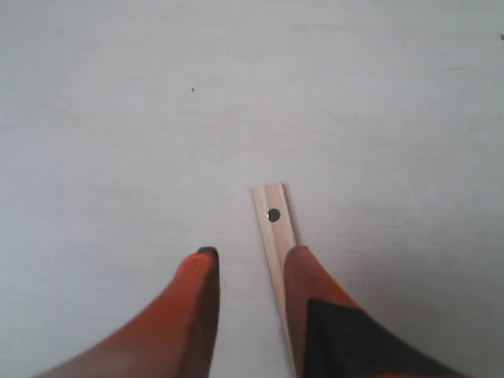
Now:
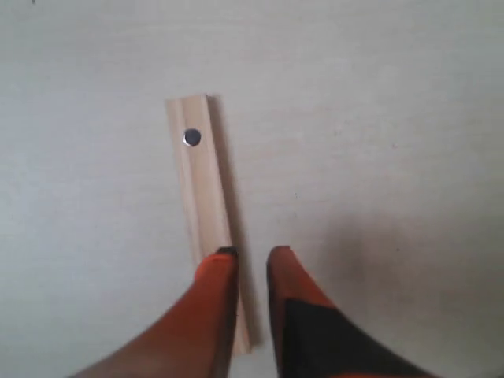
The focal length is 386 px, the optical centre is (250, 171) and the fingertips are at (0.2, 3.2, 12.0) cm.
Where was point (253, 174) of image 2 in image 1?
[326, 247]
